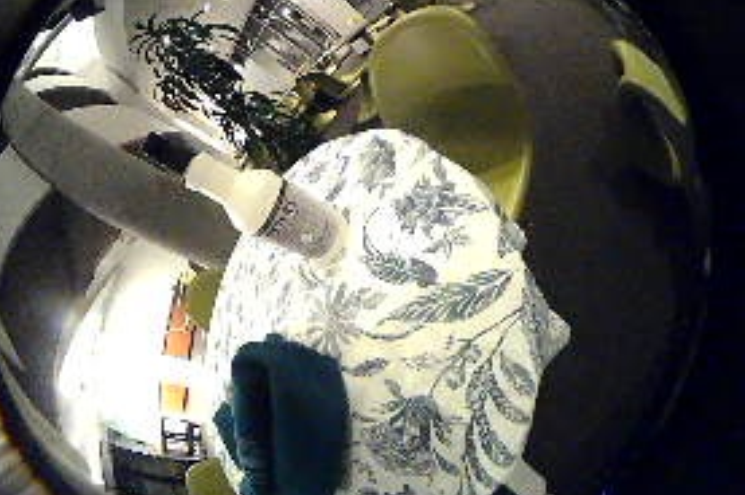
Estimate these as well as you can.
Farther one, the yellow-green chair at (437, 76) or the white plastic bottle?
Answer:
the yellow-green chair
